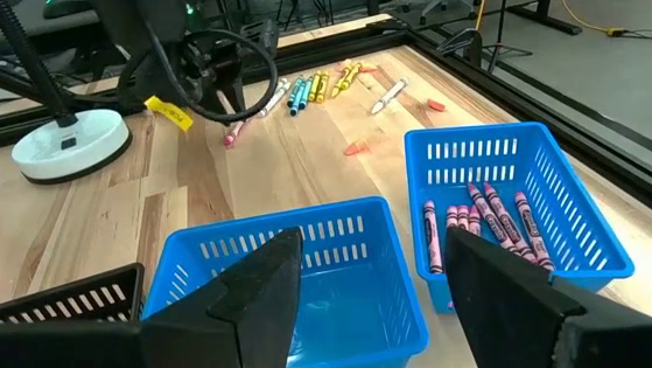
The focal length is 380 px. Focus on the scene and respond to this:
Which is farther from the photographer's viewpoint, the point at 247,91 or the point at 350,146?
the point at 247,91

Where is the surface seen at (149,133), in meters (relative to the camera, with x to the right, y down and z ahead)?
(-0.232, -0.066, 0.508)

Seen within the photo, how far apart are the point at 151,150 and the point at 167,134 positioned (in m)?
0.035

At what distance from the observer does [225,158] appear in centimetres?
43.4

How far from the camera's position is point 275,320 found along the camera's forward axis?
77 mm

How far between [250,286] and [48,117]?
62.8 centimetres

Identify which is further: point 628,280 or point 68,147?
point 68,147

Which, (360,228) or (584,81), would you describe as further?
(584,81)

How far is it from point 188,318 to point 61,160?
46.9 centimetres

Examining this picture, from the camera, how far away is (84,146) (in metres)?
0.446

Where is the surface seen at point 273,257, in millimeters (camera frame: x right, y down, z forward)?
(-11, 16, 83)

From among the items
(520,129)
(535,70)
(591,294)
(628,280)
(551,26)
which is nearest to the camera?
(591,294)

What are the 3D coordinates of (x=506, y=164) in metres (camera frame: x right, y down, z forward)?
(0.156, -0.017, 0.318)

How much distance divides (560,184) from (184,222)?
318 mm

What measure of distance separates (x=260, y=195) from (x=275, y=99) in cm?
19.7

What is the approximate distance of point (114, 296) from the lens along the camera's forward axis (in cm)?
25.6

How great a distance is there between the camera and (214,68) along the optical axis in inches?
15.26

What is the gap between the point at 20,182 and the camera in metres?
0.458

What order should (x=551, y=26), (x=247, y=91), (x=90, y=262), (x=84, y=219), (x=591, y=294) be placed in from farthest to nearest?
(x=551, y=26) → (x=247, y=91) → (x=84, y=219) → (x=90, y=262) → (x=591, y=294)

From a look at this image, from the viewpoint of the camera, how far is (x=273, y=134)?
1.507 ft

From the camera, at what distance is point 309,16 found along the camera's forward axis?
340.6 centimetres

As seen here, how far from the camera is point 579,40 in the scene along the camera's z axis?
241.6 cm
